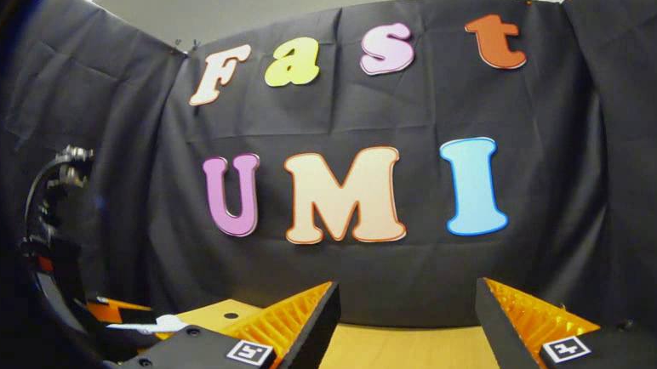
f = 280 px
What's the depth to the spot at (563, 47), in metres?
Estimated at 0.553 metres.
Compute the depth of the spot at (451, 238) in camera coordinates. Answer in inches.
It's about 26.1 inches away.
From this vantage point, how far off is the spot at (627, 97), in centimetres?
36.5 centimetres.
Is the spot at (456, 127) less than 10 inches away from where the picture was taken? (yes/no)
No
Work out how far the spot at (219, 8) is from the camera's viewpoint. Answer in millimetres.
The camera is 2143 millimetres from the spot at (219, 8).
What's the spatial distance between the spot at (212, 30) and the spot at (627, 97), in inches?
Somewhere around 141.2 inches.
